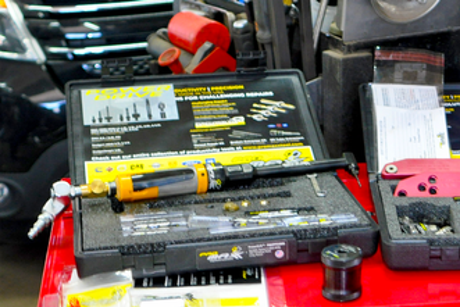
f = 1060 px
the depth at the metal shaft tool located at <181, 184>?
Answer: 1.44 metres.
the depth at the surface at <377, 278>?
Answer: 1.37 metres.
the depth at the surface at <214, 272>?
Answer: 1.35 metres.
